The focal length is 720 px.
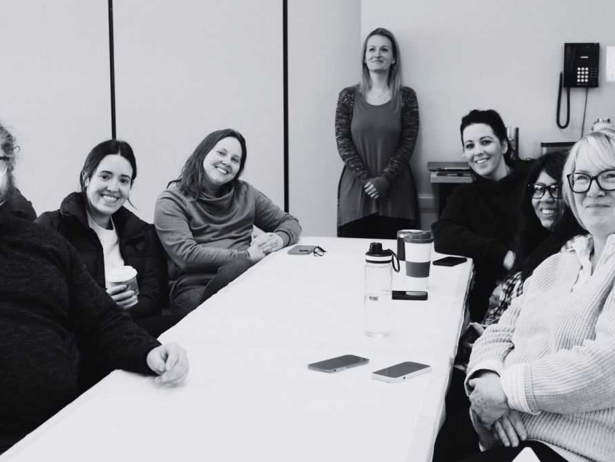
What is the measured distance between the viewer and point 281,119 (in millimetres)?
4868

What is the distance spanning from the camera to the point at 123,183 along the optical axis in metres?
2.69

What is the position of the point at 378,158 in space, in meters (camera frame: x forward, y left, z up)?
(4.06, -0.39, 0.40)

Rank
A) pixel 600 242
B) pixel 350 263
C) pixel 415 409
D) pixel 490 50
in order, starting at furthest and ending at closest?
pixel 490 50
pixel 350 263
pixel 600 242
pixel 415 409

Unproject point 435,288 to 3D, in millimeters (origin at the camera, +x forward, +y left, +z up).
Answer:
(2279, -398, -179)

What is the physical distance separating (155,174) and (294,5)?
4.90 ft

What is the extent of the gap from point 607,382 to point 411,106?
289cm

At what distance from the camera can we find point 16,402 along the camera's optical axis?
4.70 feet

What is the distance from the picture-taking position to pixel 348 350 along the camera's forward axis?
164cm

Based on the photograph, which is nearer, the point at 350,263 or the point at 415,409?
the point at 415,409

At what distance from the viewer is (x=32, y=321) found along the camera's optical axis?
154 centimetres

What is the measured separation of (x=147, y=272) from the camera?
8.95 ft

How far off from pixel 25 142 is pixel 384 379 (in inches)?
173

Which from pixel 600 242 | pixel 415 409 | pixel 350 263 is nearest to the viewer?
pixel 415 409

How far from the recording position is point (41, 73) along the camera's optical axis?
5043 millimetres

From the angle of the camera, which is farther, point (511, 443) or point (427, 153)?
point (427, 153)

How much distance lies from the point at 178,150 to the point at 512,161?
2.61 metres

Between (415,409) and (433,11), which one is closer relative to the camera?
(415,409)

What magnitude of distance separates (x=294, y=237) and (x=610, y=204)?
1826 mm

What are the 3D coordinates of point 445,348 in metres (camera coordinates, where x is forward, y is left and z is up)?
(1.66, -0.31, -0.27)

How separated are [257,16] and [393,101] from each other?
1313 mm

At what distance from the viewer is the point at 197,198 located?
3.09 m

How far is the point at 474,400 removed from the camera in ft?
4.99
